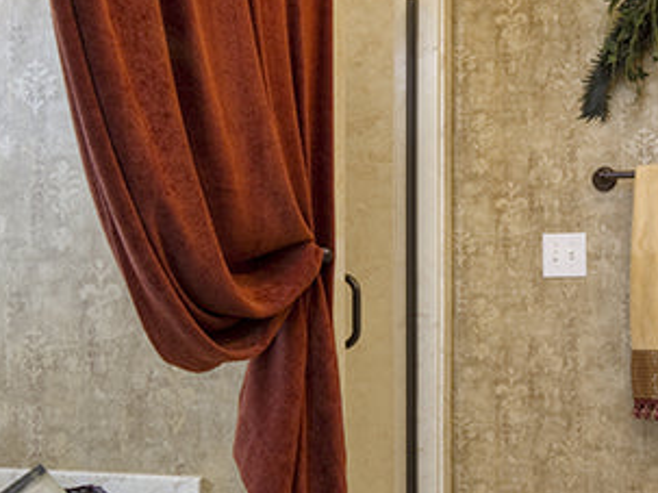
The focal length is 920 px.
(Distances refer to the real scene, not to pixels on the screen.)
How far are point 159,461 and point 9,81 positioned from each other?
2.49 feet

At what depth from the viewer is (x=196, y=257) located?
1438 millimetres

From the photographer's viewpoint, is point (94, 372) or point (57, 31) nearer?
point (57, 31)

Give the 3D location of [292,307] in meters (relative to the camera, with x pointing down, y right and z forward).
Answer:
(0.11, -0.06, 1.72)

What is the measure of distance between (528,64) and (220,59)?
50.5 inches

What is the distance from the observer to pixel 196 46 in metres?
1.47

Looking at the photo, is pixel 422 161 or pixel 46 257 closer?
pixel 46 257

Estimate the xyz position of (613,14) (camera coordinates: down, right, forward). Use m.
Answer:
(-0.65, 0.78, 2.46)

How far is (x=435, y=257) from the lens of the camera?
2612 mm

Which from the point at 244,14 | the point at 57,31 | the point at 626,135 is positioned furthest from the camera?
the point at 626,135

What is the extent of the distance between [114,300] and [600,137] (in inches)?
54.8

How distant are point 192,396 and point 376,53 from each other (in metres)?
1.11

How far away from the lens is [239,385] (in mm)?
1741

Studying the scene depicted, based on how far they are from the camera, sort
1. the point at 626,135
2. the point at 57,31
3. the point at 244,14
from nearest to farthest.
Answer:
the point at 57,31
the point at 244,14
the point at 626,135

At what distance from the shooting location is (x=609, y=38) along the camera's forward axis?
2438mm

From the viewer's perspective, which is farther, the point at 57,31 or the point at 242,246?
the point at 242,246

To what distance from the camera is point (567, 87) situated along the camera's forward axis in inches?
100

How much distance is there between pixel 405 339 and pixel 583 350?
50cm

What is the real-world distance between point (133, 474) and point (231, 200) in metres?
0.59

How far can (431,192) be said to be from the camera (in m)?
2.61

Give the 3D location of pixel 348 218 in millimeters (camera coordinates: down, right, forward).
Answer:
(-68, 55, 2288)

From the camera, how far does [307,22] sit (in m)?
1.87

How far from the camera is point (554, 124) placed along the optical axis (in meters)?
2.56
